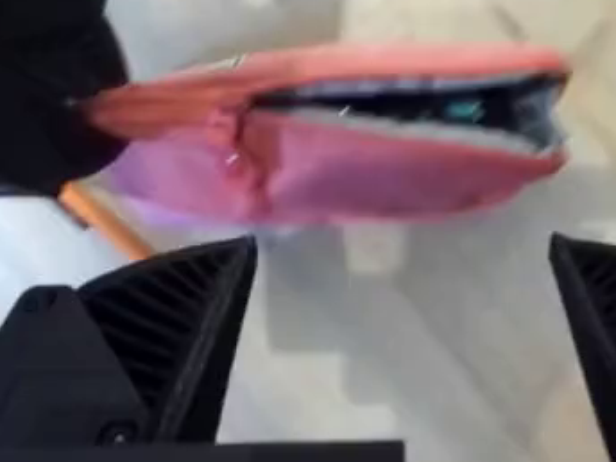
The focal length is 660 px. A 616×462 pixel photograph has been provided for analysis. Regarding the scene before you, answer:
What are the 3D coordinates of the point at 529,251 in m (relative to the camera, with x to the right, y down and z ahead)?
(0.123, 0.012, 0.355)

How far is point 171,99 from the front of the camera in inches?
10.74

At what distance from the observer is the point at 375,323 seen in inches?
14.51

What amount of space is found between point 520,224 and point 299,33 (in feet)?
0.527

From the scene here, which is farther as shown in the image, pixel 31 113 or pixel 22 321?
pixel 31 113

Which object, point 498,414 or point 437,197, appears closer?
point 437,197

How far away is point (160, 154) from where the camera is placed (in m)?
0.301

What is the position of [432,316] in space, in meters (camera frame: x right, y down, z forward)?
(0.070, 0.048, 0.365)

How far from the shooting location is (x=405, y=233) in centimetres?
36.1

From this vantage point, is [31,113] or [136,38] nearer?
[31,113]

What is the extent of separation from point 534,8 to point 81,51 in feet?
0.749

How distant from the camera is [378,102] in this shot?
0.277 metres

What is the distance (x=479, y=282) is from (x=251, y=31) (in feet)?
0.611

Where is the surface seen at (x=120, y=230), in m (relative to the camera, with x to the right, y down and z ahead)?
(-0.100, -0.001, 0.374)

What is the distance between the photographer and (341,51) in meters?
0.281

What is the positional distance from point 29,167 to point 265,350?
0.584 feet

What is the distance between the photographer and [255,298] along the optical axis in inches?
14.73

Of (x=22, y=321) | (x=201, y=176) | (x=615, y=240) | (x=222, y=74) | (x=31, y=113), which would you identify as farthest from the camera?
(x=615, y=240)

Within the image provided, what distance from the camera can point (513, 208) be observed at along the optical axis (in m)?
0.353

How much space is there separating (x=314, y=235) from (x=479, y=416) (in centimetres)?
13.9

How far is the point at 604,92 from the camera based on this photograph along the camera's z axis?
1.115ft

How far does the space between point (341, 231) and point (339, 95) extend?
10.9 centimetres

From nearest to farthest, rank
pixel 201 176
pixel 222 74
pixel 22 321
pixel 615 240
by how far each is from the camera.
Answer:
1. pixel 22 321
2. pixel 222 74
3. pixel 201 176
4. pixel 615 240
